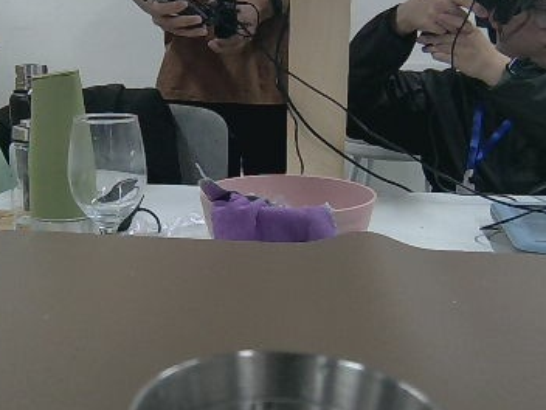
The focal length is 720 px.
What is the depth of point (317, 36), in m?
1.14
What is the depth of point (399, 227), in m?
1.03
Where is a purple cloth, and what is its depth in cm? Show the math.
Pixel: (239, 218)
Endpoints: (211, 215), (333, 220)
Size in pixels = sqrt((333 - 211)^2 + (220 - 215)^2) = 122 px
Physical size: about 12.3 cm
Distance = focal length * physical size / size in pixels = 720 * 12.3 / 122 = 72.6 cm
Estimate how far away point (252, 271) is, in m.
0.53
